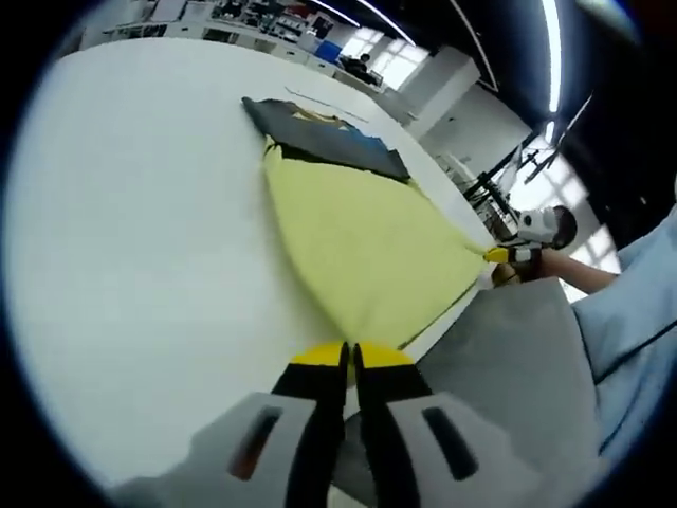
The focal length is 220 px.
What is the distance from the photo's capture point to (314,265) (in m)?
0.176

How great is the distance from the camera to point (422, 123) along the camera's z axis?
3733 millimetres

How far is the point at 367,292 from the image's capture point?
0.612 ft

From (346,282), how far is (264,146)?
0.654ft

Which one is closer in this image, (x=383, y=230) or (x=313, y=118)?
(x=383, y=230)

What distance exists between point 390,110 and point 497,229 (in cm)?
211.5

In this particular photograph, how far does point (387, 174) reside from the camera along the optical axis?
38.6 centimetres

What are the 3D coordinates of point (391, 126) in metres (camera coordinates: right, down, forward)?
(0.180, -0.508, 0.808)

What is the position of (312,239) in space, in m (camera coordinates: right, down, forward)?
(-0.031, -0.009, 0.190)

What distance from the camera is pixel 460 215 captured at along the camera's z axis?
0.598 meters

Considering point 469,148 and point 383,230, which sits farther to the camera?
point 469,148

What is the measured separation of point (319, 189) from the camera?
0.759ft

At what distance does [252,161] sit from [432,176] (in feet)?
1.932

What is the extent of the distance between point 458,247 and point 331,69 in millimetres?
2595

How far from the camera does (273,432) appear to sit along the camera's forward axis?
44 mm

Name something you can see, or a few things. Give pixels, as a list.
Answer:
- white table [138,243]

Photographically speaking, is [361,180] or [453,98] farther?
[453,98]

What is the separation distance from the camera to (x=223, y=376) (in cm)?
9.9
